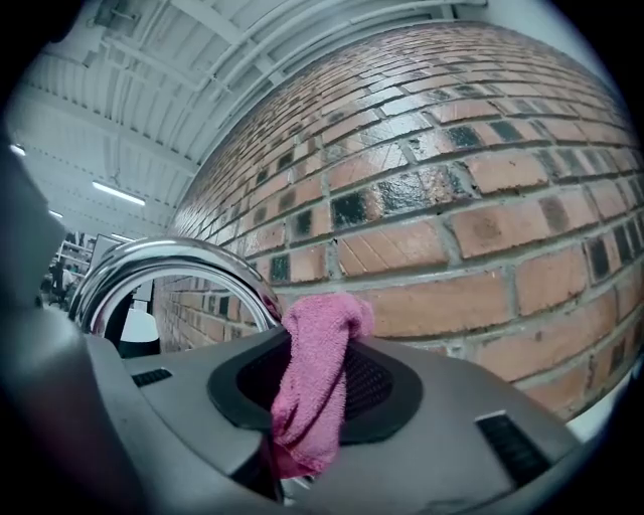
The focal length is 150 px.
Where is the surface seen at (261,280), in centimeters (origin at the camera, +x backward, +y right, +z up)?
(-10.6, -4.2, -1.9)

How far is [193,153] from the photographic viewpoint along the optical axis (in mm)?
1502

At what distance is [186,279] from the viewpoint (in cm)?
52.6

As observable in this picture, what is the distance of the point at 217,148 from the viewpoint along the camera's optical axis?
1054 mm

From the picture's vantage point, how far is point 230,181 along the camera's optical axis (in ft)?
1.54

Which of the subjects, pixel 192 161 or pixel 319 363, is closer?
pixel 319 363

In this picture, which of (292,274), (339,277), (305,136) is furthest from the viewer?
(305,136)

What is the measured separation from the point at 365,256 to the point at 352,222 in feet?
0.15

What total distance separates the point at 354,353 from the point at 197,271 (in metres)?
0.10

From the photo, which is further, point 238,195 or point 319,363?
point 238,195

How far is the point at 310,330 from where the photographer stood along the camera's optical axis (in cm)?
8.5

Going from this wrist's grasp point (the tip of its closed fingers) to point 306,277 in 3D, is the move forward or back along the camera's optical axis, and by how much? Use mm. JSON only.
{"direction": "forward", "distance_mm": 90}

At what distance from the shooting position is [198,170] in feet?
4.71

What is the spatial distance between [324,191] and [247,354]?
0.21 m

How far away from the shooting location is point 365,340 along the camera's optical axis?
0.08m

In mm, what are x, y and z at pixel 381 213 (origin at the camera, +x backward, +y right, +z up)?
(-161, 72, 46)

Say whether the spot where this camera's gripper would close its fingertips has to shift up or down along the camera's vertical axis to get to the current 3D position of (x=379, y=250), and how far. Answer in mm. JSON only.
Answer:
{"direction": "up", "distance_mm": 57}

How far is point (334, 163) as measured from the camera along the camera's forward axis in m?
0.22

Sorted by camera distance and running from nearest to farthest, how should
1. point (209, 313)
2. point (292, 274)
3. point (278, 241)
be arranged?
point (292, 274), point (278, 241), point (209, 313)

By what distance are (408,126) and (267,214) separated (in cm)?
28.1

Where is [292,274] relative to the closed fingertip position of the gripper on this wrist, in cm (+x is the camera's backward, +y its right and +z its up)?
(-10.4, -3.0, 2.5)

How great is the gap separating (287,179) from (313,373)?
0.30 metres

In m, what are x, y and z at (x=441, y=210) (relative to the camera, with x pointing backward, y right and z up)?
(-0.127, 0.125, 0.045)

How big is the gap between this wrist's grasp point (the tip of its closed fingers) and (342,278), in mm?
76

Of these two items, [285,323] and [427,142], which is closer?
[285,323]

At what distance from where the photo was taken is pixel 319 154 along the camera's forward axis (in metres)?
0.24

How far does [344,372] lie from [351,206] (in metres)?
0.17
